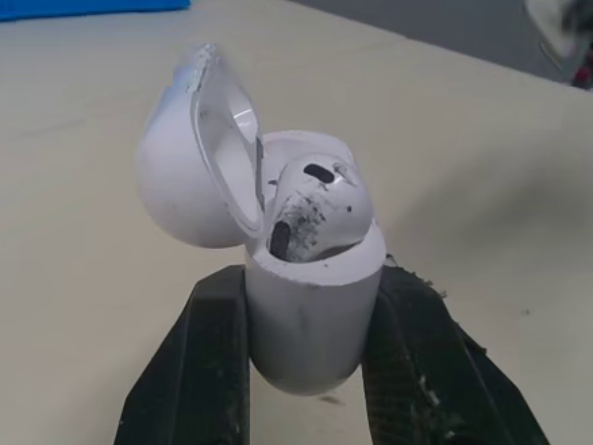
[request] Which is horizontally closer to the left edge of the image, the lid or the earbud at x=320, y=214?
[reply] the lid
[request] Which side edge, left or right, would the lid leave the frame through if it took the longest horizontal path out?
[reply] right
